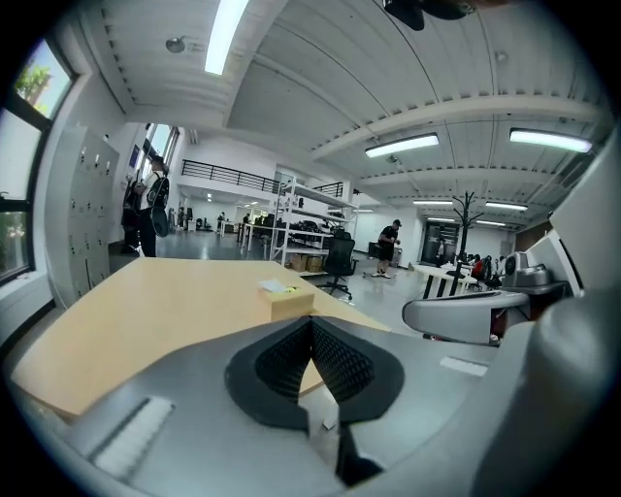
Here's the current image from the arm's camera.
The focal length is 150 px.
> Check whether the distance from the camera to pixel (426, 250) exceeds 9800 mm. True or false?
false
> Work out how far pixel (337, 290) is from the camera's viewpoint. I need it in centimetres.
278.3 cm
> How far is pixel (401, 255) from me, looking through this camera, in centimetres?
571.9 cm
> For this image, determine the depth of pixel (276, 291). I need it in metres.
0.442 m
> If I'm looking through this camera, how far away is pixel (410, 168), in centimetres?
288.3 cm
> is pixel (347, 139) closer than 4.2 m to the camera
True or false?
true
